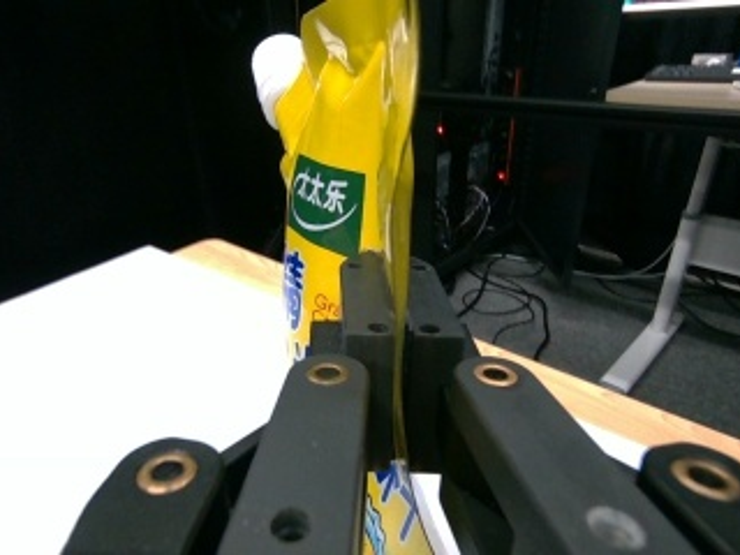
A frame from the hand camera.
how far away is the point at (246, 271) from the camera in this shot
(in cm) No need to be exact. 62 cm
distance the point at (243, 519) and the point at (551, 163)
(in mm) 1795 mm
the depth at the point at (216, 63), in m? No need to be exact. 1.36 m
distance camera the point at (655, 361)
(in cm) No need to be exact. 146 cm
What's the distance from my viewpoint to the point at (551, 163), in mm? 1690 mm
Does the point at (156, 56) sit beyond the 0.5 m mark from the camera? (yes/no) yes
